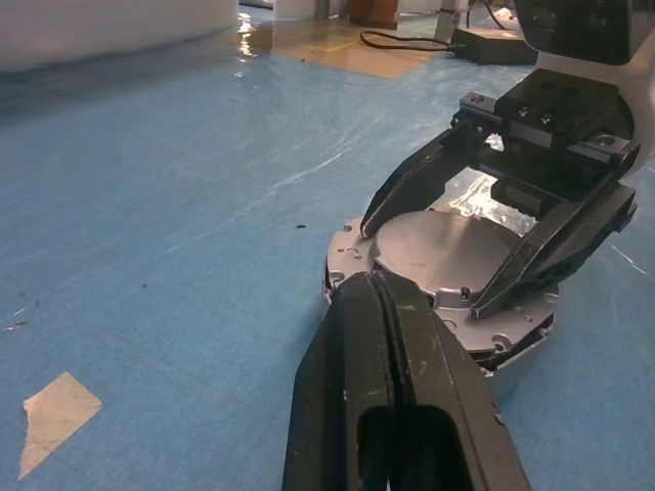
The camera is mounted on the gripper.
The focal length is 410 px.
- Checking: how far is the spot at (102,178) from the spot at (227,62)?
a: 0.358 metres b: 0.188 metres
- a
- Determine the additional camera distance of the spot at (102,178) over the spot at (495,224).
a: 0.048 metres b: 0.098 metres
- b
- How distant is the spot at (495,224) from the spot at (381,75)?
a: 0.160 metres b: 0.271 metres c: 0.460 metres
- c
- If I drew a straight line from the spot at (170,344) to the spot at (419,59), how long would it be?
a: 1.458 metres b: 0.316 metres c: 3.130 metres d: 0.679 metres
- d
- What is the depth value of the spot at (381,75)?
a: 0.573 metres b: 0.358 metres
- a
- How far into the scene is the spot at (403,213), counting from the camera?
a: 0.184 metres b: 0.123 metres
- a
